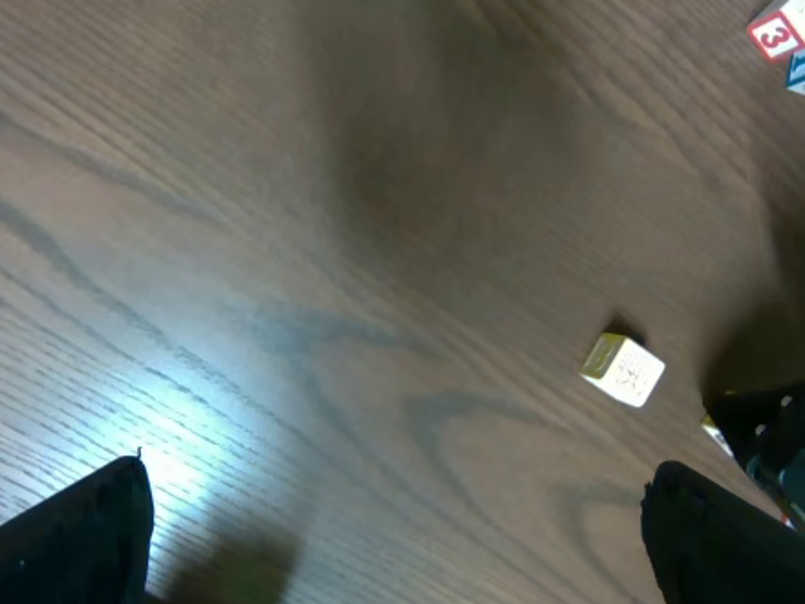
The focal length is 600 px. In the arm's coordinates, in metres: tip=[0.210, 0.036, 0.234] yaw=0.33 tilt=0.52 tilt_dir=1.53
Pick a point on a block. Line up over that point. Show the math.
Block: at (791, 22)
Where the gripper would land: (308, 350)
Offset right in the image ≈ 0.289 m
Offset up in the image ≈ 0.202 m
Image right, in the arm's axes = (cos(yaw), sin(yaw)) = (cos(0.33), sin(0.33)) = (0.946, 0.324)
Image up, in the arm's axes = (-sin(yaw), cos(yaw)) = (-0.324, 0.946)
Move = offset right · image right + offset up · image up = 0.289 · (0.946, 0.324) + 0.202 · (-0.324, 0.946) = (0.208, 0.285) m
Goal = tip + move = (0.210, 0.036) + (0.208, 0.285) = (0.418, 0.321) m
Distance to move = √(0.208² + 0.285²) = 0.353 m
Lined up to begin with (within 0.02 m)? 0.353 ≥ 0.02, so no
